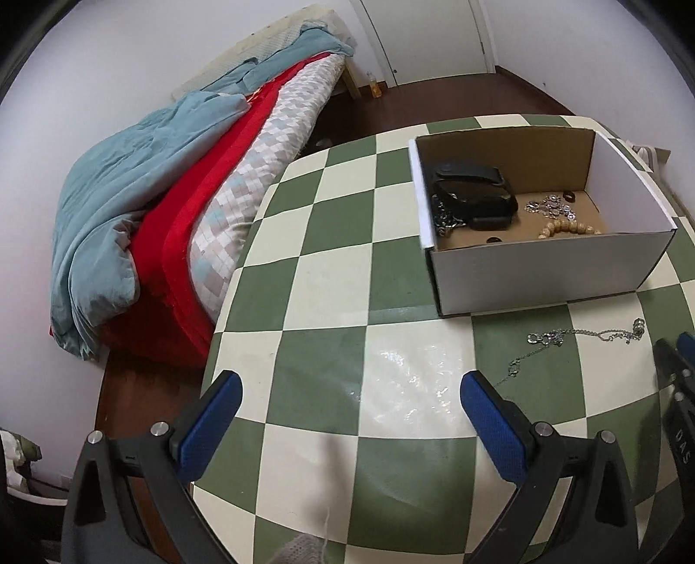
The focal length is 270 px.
Question: how far away is the spot at pixel <361, 78> from the camera in this shot
Answer in a sentence.
Answer: The photo places the spot at pixel <361, 78> at a depth of 1649mm.

Question: Which is further into the scene, the spot at pixel <152, 213> or the spot at pixel <289, 475>? Answer in a sentence.
Answer: For the spot at pixel <152, 213> versus the spot at pixel <289, 475>, the deeper object is the spot at pixel <152, 213>.

Question: What's the distance from my viewpoint to the spot at pixel <486, 363>? Answer in a sentence.
Answer: The spot at pixel <486, 363> lies at roughly 143mm from the camera.

